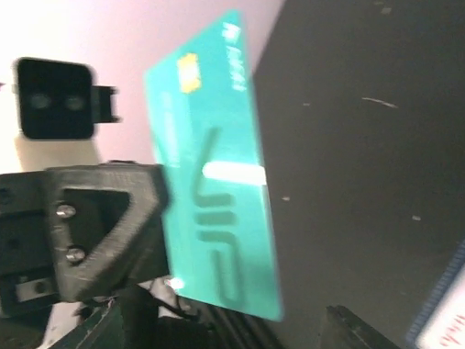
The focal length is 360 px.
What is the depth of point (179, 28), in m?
0.603
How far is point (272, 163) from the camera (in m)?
0.435
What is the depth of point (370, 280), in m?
0.251
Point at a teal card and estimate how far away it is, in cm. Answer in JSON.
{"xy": [204, 119], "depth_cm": 11.2}
